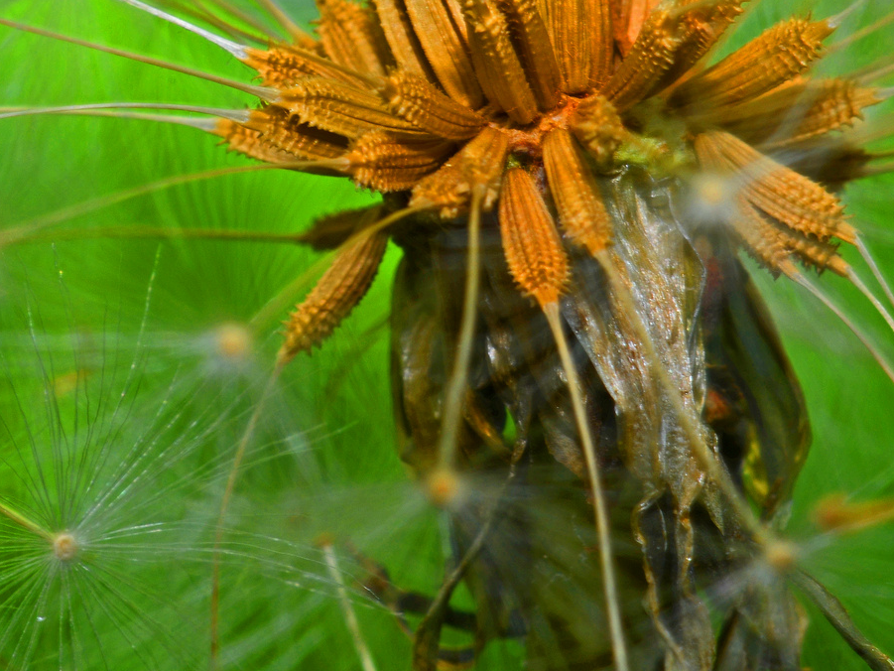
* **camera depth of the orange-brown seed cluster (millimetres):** 34
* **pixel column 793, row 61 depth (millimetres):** 33
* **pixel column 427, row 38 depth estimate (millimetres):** 35
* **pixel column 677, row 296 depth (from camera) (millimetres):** 32
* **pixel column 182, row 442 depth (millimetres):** 37
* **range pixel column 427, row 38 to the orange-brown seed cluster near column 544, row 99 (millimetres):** 3
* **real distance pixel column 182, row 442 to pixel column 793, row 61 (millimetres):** 14
